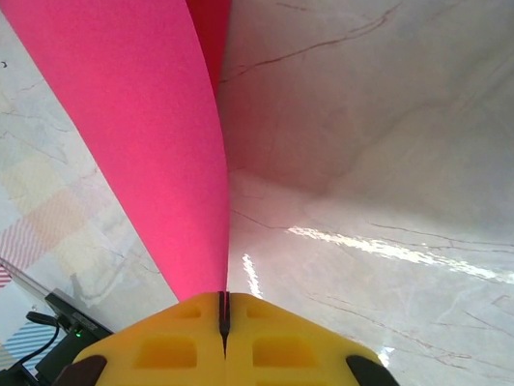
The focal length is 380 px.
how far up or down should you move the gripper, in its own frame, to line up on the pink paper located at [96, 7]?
6.7 cm up
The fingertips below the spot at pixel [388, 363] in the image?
no
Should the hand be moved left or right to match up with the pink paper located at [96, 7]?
left
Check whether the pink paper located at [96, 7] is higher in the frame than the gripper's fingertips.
yes
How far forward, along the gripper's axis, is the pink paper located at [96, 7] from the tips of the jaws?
4.8 cm
